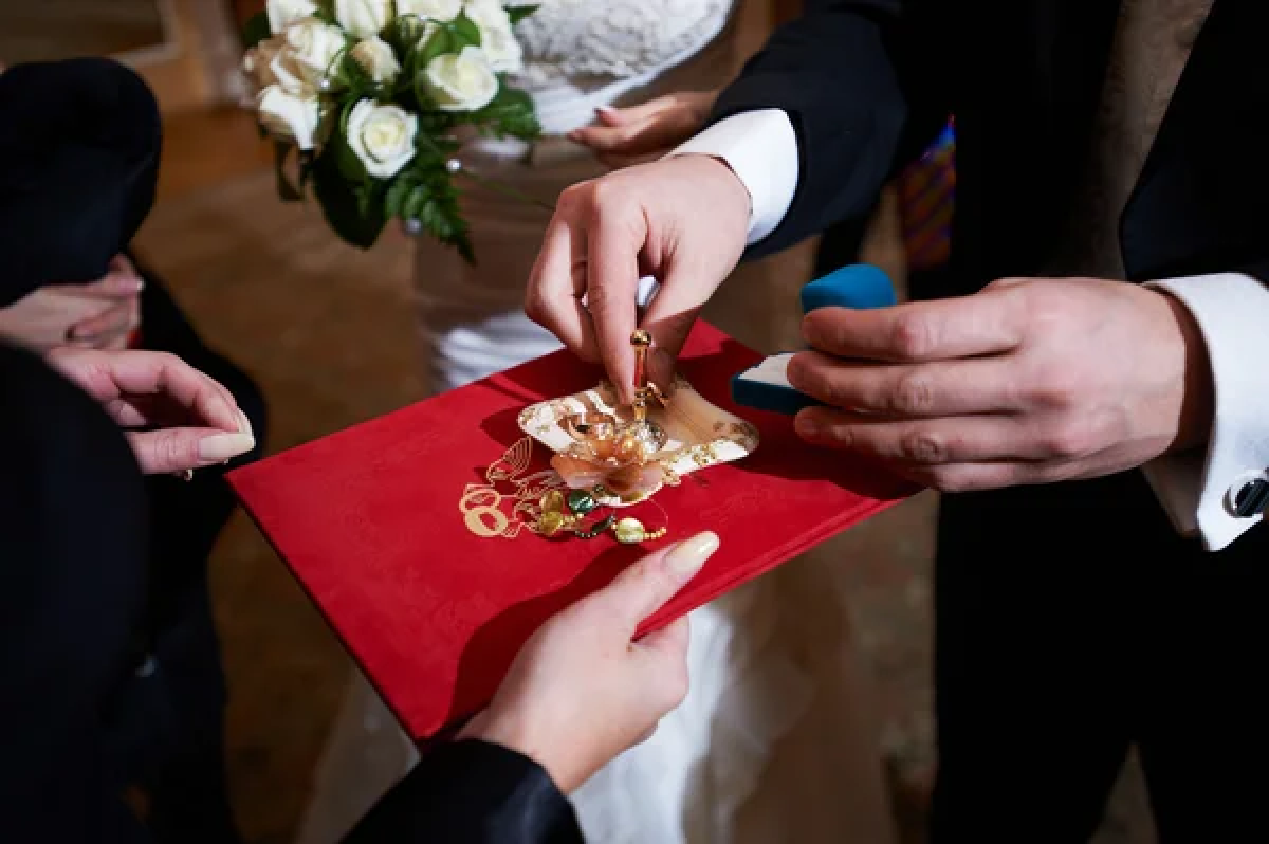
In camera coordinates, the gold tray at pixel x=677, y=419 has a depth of 59 cm.
